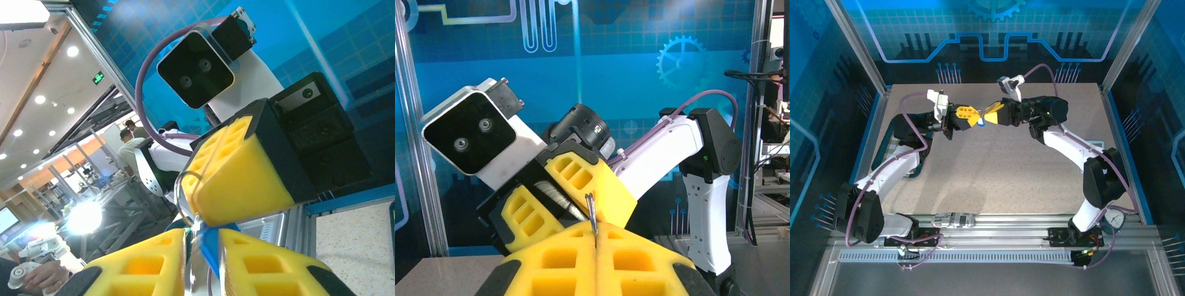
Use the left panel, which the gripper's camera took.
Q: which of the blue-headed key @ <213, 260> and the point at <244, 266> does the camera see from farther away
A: The blue-headed key @ <213, 260>
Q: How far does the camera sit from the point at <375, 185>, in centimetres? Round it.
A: Approximately 64 centimetres
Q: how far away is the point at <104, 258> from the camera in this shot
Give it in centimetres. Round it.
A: Approximately 7 centimetres
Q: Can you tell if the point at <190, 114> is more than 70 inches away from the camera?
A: No
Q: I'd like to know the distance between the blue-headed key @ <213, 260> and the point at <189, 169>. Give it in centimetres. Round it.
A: Approximately 5 centimetres
